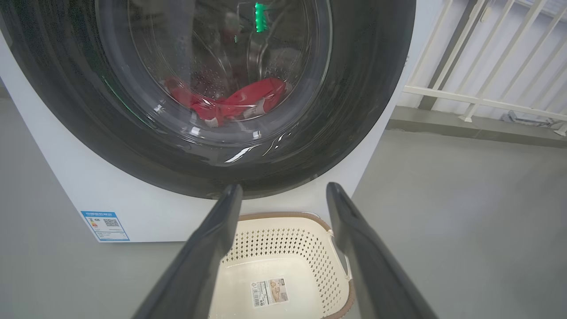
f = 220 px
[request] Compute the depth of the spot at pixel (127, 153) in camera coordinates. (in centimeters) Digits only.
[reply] 32.0
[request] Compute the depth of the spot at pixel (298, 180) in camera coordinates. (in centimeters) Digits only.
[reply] 37.5
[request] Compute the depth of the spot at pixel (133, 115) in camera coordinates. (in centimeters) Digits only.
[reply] 31.5
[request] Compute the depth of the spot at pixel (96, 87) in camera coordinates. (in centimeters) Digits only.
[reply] 28.1
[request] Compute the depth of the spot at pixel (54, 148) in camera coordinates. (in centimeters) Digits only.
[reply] 34.0
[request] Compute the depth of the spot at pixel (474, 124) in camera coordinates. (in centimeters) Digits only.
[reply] 119.0
